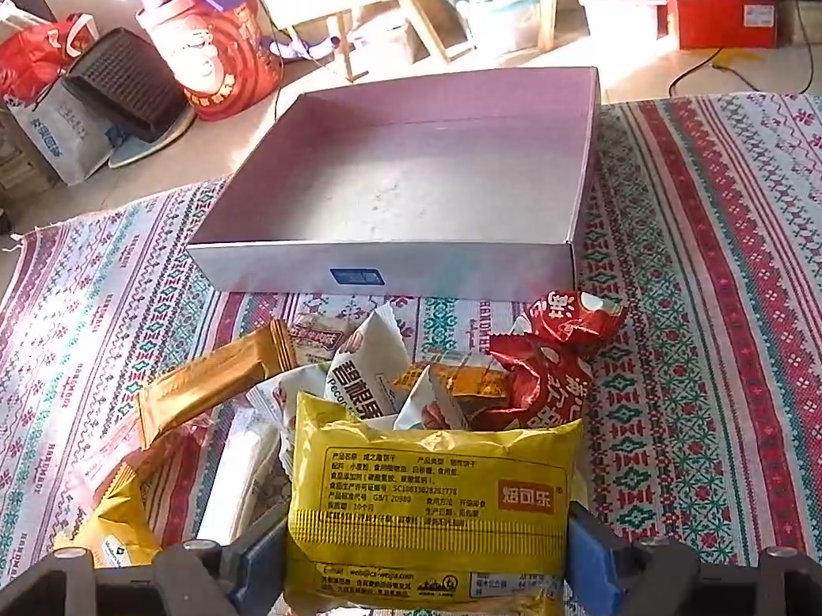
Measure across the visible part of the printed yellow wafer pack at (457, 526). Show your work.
Physical size ≈ 5.9 cm
Edge pixels: (290, 511), (566, 536)
Size in the image = √((566 - 290)² + (536 - 511)²) = 277 px
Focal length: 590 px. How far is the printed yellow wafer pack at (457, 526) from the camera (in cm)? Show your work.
Distance = focal length × physical size / size in the image = 590 × 5.9 / 277 = 12.6 cm
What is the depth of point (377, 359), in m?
0.266
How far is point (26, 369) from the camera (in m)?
0.428
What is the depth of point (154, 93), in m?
1.301
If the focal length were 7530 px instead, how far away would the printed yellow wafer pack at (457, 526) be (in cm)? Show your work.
Distance = focal length × physical size / size in the image = 7530 × 5.9 / 277 = 160.4 cm
